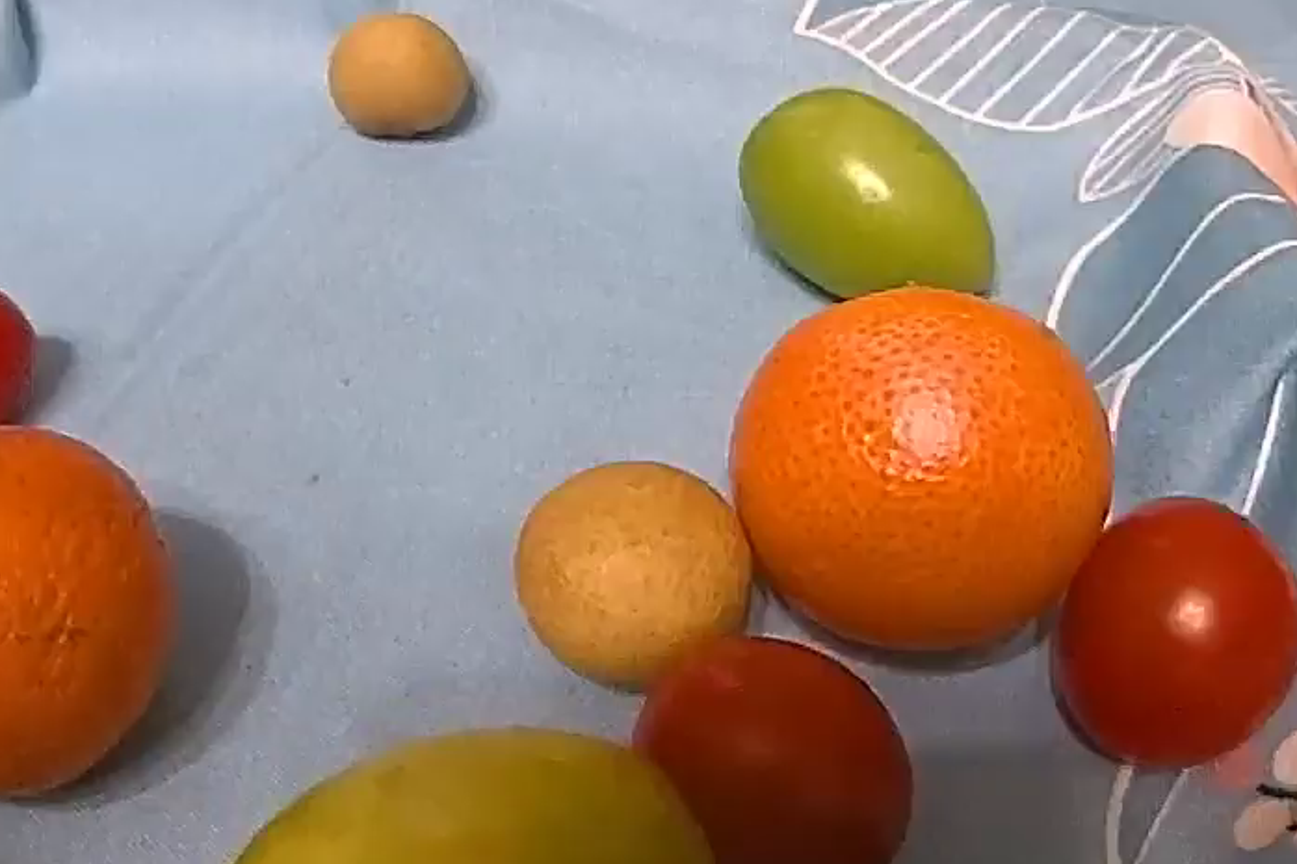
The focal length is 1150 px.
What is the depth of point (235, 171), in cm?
20.2
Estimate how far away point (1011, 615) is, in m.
0.118
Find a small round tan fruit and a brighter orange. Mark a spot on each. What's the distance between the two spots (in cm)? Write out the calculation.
Small round tan fruit: pixel (632, 562), depth ≈ 12.1 cm
Brighter orange: pixel (922, 445), depth ≈ 11.4 cm
Difference in the image plane ≈ 3.2 cm
Depth difference = 12.1 - 11.4 = 0.7 cm
Straight-line distance = sqrt(difference in the image plane^2 + depth difference^2) = sqrt(3.2^2 + 0.7^2) = 3.3 cm
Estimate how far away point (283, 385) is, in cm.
16.5
